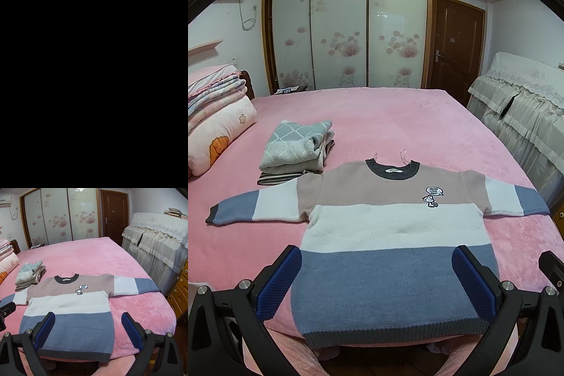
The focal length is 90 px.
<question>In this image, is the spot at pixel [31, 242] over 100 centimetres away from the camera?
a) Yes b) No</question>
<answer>a</answer>
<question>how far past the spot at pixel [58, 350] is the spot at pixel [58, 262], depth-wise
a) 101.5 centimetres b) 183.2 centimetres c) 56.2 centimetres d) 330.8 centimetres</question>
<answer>c</answer>
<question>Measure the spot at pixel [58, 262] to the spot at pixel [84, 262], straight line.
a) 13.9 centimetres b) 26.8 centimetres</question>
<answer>b</answer>
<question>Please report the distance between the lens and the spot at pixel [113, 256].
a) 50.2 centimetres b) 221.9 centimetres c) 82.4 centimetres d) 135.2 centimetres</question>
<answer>c</answer>
